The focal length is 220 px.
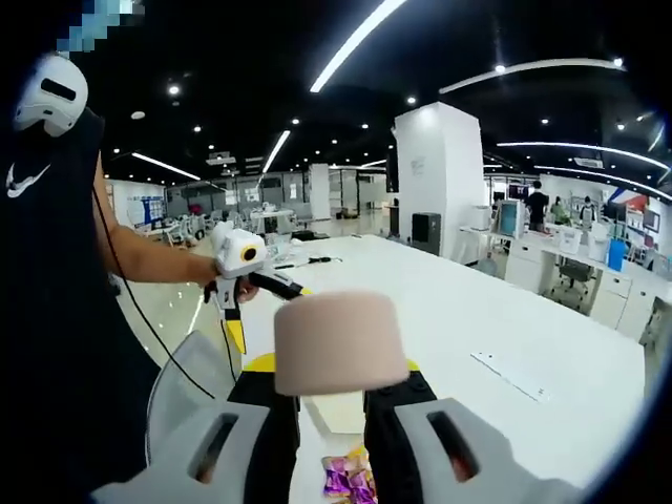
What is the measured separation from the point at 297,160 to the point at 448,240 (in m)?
4.75

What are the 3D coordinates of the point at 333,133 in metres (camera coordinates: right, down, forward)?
(0.003, -2.641, 4.362)

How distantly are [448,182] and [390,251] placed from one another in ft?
5.97

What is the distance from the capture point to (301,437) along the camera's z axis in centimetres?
31.0

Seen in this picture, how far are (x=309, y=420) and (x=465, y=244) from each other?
129.61 inches

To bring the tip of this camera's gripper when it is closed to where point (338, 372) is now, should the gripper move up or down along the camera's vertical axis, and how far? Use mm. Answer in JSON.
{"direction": "up", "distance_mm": 22}

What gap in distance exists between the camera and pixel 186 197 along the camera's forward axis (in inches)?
218.24

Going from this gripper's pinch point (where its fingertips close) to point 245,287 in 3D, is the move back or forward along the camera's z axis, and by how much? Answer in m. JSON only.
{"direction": "forward", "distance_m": 0.251}

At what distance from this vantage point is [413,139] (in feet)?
9.71

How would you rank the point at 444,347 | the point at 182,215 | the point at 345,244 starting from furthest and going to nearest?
the point at 182,215 → the point at 345,244 → the point at 444,347

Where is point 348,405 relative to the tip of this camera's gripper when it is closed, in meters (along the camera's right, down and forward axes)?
(0.020, 0.261, 0.256)

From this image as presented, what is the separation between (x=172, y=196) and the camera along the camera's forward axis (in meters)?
5.41

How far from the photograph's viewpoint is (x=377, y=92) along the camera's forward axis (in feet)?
8.55

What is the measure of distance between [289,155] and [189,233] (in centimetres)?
373.4

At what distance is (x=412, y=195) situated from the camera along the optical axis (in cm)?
322.9

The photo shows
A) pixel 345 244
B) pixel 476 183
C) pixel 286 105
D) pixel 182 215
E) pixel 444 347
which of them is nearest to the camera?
pixel 444 347

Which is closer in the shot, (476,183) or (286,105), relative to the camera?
(476,183)

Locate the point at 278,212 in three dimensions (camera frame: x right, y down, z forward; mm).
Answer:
(-1423, -1089, 5617)

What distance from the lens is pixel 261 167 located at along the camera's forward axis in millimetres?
6137

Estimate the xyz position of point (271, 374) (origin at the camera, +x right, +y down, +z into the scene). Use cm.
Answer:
(-2.5, 4.9, 7.9)

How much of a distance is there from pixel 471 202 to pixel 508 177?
3558mm

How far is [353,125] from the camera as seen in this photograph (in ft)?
12.82

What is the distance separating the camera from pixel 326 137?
4569 millimetres

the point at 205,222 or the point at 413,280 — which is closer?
the point at 413,280

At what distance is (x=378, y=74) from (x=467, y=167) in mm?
1831

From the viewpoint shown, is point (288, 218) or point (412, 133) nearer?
point (412, 133)

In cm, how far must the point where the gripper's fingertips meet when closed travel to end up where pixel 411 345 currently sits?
52.9
